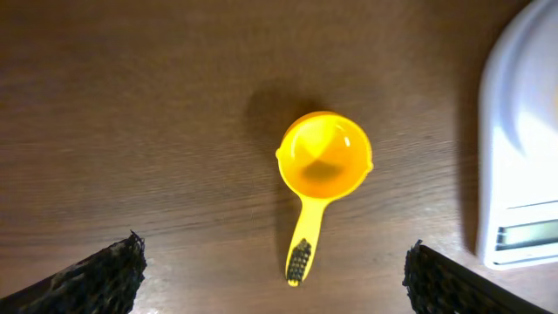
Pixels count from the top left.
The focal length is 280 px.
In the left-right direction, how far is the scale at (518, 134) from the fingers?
With respect to the gripper tips, the lateral displacement of the scale is 17.1 centimetres right.
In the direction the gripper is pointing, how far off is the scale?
Looking down the gripper's axis, the fingertips are behind the scale by 11.6 centimetres.
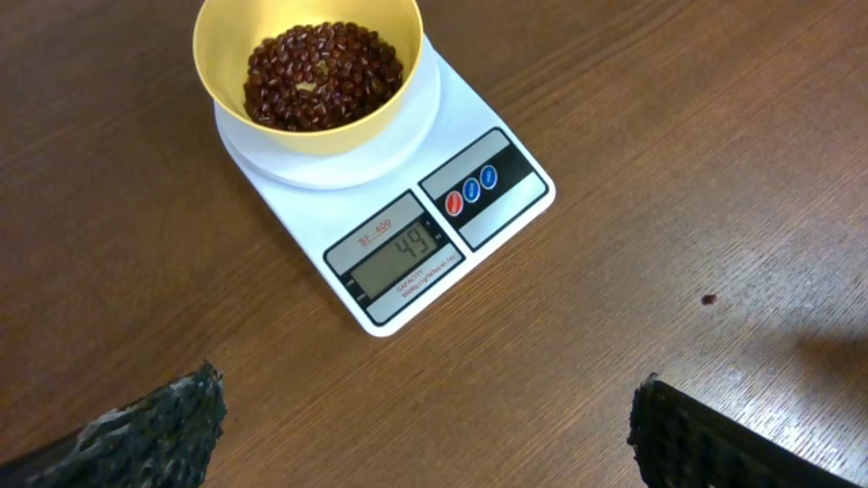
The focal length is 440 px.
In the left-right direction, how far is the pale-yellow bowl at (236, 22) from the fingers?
With respect to the gripper tips, the lateral displacement of the pale-yellow bowl is 11.3 centimetres left.
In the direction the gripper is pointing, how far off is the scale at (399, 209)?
Looking down the gripper's axis, the fingertips are behind the scale by 18.3 centimetres.
